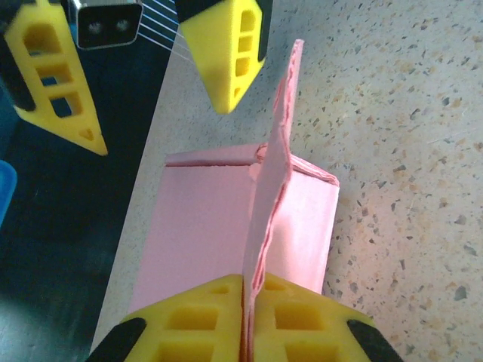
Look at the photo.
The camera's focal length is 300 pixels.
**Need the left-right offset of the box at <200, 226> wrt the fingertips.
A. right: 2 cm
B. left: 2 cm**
B. left: 2 cm

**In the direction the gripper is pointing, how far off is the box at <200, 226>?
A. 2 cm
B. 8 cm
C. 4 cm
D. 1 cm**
C. 4 cm

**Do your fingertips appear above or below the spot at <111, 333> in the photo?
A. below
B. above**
B. above

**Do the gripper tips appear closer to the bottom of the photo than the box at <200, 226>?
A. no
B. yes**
B. yes

